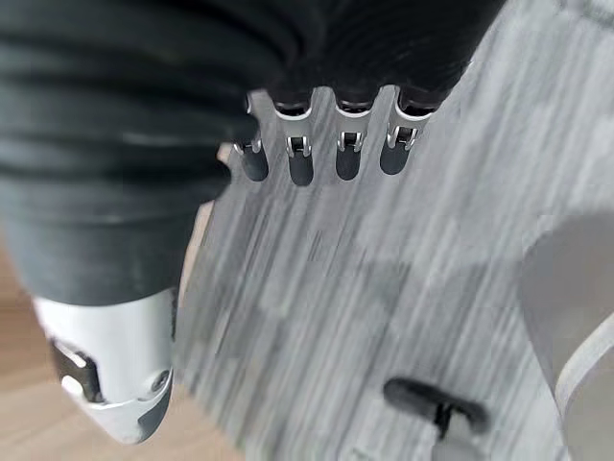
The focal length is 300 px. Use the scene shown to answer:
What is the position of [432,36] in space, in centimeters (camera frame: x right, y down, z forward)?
(3.0, -4.4, 6.4)

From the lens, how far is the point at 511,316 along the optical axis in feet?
1.61

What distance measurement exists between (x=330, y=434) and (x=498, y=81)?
0.70 metres

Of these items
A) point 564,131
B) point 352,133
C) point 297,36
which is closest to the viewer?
point 297,36

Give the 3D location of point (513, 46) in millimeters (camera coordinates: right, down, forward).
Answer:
(379, -338, 508)

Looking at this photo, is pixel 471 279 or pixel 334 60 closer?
pixel 334 60

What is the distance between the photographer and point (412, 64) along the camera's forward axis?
73 mm

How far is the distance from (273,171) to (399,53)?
0.59 meters

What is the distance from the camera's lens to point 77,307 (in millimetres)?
55

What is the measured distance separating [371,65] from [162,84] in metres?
0.05

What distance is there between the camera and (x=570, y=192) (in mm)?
474

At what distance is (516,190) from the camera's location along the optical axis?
0.50m

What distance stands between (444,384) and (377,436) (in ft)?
0.51

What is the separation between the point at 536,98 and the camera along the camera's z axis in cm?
49.4

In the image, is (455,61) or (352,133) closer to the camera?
(455,61)

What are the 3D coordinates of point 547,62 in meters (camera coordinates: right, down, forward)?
(0.424, -0.302, 0.492)

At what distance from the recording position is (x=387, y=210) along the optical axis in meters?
0.56

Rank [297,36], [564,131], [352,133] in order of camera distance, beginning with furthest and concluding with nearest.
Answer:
[564,131], [352,133], [297,36]

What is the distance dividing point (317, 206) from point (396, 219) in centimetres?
15.5

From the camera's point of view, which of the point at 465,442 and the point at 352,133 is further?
the point at 465,442

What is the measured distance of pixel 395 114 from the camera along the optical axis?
12.9cm

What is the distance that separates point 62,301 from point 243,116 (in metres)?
0.05

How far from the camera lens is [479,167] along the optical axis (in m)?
0.52
